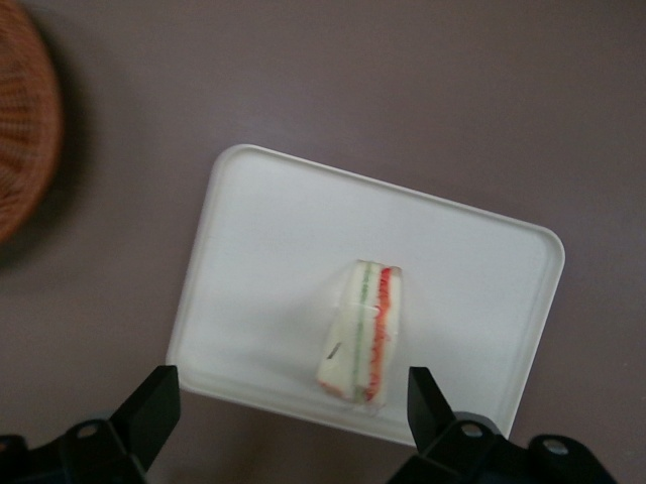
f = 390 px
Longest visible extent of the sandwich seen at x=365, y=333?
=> 14.1 cm
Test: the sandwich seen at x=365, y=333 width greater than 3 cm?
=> yes
